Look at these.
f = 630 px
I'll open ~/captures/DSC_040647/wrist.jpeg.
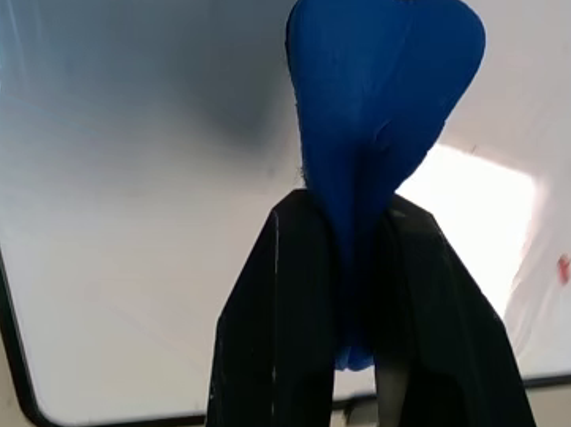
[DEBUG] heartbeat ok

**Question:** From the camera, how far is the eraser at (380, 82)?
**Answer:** 0.105 metres.

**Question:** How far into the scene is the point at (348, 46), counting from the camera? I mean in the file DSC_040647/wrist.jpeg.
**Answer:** 0.104 metres.

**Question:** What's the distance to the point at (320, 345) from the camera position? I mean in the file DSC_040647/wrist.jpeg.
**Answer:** 0.080 metres.

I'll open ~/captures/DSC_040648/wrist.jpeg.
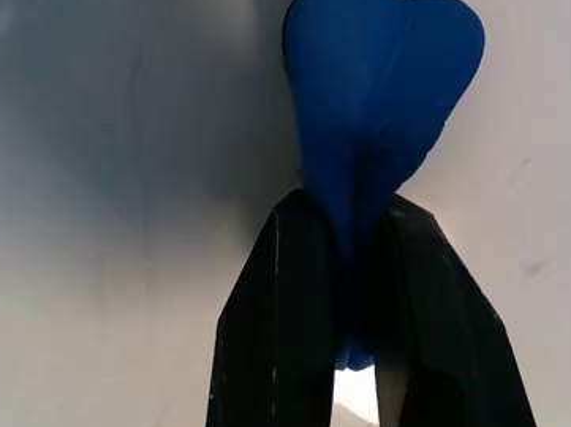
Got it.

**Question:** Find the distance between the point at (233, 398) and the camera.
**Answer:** 0.074 metres.

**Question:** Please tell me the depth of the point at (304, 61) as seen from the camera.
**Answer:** 0.103 metres.

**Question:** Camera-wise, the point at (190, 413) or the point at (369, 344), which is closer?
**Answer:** The point at (369, 344).

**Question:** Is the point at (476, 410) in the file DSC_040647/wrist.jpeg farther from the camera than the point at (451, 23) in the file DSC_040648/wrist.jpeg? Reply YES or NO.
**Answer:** NO.

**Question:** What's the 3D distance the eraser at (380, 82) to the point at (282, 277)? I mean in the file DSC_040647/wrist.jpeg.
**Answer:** 0.039 metres.

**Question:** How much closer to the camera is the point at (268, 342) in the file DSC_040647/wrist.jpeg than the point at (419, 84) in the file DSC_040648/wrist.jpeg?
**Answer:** 0.026 metres.

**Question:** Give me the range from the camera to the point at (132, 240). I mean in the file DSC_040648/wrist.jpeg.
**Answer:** 0.118 metres.

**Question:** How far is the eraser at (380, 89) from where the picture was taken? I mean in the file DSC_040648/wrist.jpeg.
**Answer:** 0.105 metres.

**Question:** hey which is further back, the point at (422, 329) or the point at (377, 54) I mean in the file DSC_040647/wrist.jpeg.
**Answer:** The point at (377, 54).

